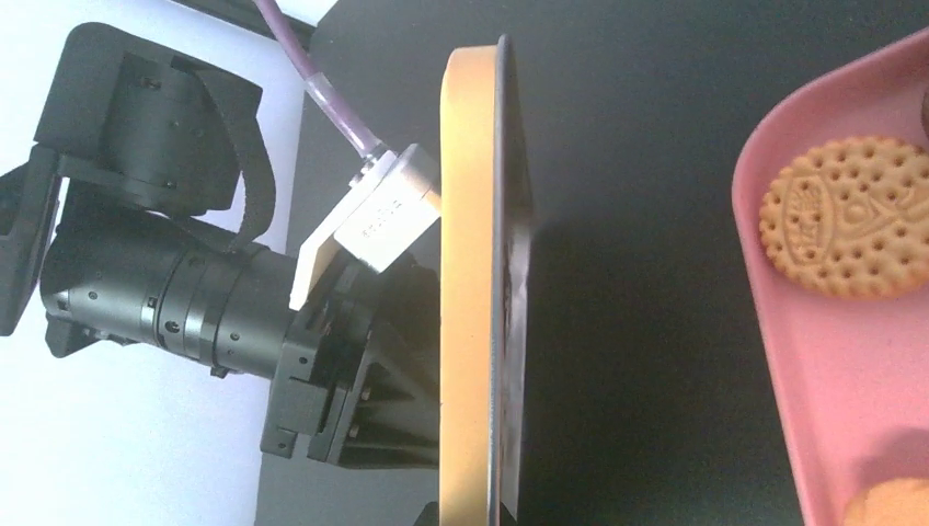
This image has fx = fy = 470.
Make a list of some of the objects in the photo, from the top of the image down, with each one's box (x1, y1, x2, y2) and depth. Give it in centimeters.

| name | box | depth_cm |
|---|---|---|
| pink tray | [733, 30, 929, 526] | 13.9 |
| round biscuit | [759, 136, 929, 299] | 13.7 |

